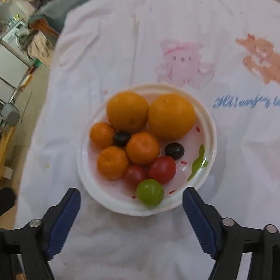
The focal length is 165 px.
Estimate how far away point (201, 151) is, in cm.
19.4
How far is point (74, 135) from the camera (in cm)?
27.9
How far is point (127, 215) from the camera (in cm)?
20.1
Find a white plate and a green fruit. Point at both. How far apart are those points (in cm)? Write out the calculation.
White plate: pixel (208, 131), depth ≈ 19.1 cm
Green fruit: pixel (150, 192), depth ≈ 17.1 cm
Difference in the image plane ≈ 10.3 cm
Depth difference = 19.1 − 17.1 = 2.0 cm
Total distance = √(difference in the image plane² + depth difference²) = √(10.3² + 2.0²) = 10.5 cm
